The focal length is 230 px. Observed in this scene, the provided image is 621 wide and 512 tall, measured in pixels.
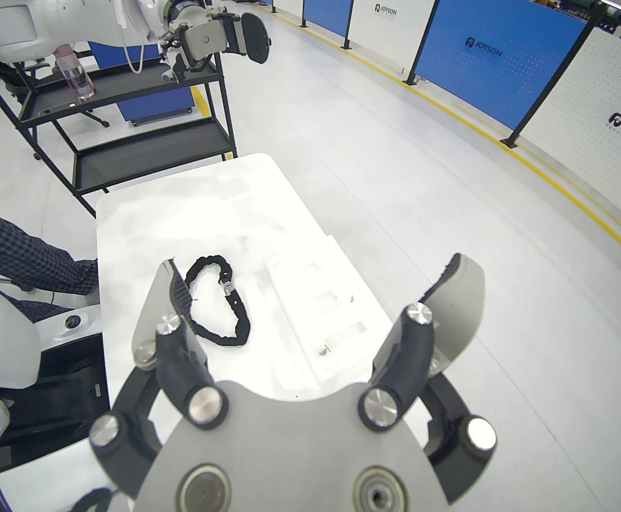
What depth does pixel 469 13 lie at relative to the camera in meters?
1.921

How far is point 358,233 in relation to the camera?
141.2 centimetres

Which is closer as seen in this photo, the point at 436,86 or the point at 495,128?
the point at 495,128

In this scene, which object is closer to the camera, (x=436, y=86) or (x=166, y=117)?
(x=166, y=117)

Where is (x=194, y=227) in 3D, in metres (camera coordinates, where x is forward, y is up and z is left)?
(0.677, 0.058, 0.311)

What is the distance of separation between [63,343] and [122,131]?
66.43 inches

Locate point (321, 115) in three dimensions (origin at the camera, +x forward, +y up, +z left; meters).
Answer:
(2.129, 1.226, -0.191)

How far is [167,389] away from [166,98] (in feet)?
7.268

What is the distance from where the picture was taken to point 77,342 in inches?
27.34

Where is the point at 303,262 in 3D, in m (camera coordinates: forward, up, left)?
(0.592, -0.039, -0.004)

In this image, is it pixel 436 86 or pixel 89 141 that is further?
pixel 436 86

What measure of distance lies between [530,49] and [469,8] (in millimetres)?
688

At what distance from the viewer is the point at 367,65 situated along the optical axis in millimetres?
2971

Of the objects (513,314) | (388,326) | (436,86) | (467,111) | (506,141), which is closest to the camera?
(388,326)

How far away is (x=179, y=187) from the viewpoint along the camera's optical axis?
0.766m

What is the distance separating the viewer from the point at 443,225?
1511 millimetres

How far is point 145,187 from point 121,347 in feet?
1.680

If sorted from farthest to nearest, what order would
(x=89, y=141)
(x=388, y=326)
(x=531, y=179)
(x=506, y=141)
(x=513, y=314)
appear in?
(x=506, y=141) → (x=531, y=179) → (x=89, y=141) → (x=513, y=314) → (x=388, y=326)

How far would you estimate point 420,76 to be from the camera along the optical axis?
264.2cm

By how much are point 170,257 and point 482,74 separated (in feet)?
10.341

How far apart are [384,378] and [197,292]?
22.73 inches

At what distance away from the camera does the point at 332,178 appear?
65.29 inches

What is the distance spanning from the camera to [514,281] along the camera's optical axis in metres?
1.305
